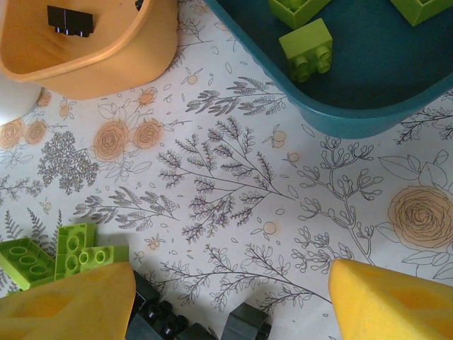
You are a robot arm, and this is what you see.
Does the small green brick at (307, 46) fit in 70 millimetres of space side to side? Reply YES or NO. YES
The dark teal tray at (392, 66) is how far from the camera? 195 millimetres
Guess how far the small green brick at (307, 46) is from the lens. 186 millimetres
